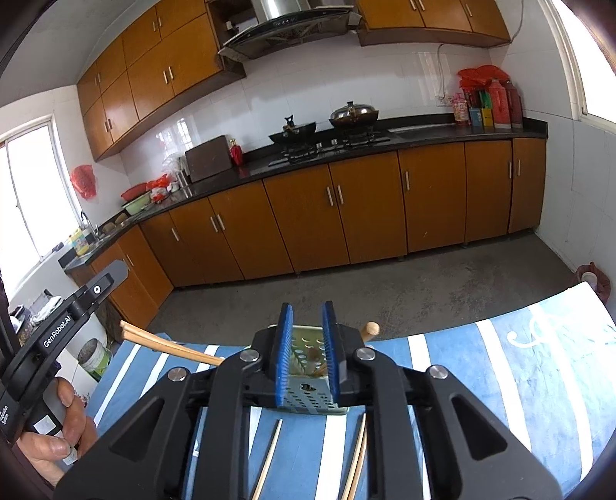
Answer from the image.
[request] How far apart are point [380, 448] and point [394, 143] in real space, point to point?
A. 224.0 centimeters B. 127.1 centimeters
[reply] B.
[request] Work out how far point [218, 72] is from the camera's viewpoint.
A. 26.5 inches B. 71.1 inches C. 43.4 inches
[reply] C.
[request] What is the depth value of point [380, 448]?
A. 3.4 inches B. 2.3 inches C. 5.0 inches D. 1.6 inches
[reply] D.
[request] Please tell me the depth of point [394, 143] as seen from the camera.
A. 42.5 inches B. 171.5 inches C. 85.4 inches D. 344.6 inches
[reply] A.
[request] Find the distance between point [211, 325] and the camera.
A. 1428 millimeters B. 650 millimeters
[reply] A.
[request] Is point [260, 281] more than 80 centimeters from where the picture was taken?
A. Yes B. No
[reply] A.
